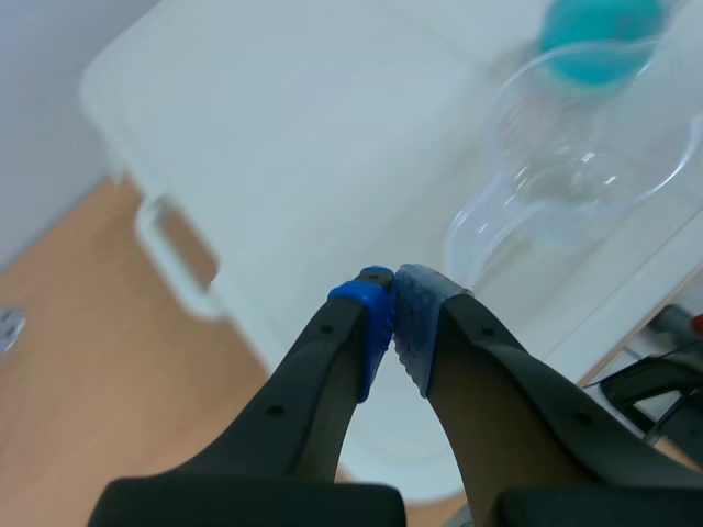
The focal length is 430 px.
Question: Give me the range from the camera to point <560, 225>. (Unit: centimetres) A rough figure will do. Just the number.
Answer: 29

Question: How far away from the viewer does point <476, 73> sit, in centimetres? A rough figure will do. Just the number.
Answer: 35

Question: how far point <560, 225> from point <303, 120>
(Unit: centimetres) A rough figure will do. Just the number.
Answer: 23

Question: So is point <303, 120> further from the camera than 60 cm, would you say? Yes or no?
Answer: No

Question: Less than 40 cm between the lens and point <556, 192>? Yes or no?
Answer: Yes

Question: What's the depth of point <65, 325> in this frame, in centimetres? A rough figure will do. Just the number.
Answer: 62

